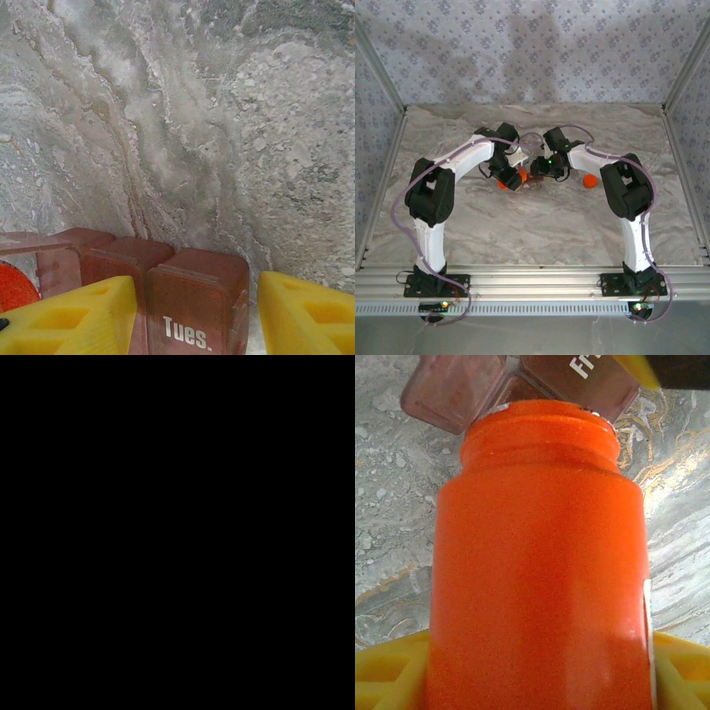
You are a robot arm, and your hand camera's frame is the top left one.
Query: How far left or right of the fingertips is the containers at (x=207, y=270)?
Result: Around 0.3 cm right.
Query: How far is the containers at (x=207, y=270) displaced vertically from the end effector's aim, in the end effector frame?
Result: That's 0.9 cm up, gripper frame.
